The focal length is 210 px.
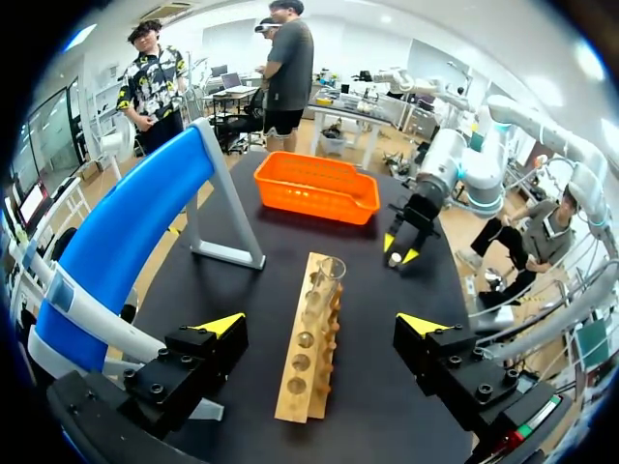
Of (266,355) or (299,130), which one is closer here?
(266,355)

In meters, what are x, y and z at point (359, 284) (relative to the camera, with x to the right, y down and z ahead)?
(0.079, 0.084, 0.394)

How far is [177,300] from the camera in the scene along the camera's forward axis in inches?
12.03

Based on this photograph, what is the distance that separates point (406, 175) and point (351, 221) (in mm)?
2080

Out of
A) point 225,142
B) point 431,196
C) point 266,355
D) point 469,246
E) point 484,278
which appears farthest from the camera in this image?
point 225,142

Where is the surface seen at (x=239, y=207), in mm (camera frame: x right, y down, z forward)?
(-119, -52, 288)

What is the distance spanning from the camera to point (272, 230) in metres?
0.451

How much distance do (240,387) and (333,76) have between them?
420.5cm

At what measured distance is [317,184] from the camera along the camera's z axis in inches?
22.43

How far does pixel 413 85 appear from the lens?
3.634 ft

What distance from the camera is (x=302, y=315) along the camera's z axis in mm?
251

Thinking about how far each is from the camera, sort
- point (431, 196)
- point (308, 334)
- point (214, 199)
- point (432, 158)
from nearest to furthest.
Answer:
1. point (308, 334)
2. point (431, 196)
3. point (432, 158)
4. point (214, 199)

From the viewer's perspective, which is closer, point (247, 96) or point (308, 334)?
point (308, 334)

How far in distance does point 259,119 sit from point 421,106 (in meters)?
3.263

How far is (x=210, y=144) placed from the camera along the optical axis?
203 millimetres

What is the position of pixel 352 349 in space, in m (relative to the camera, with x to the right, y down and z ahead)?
(0.056, 0.180, 0.308)

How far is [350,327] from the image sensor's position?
0.335 metres

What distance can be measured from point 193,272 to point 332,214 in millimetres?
334

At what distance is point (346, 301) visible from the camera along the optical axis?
367 millimetres

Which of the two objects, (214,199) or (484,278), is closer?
(214,199)

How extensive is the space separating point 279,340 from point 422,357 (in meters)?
0.275

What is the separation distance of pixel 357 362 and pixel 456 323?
0.811 feet

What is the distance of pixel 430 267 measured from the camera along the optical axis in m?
0.452
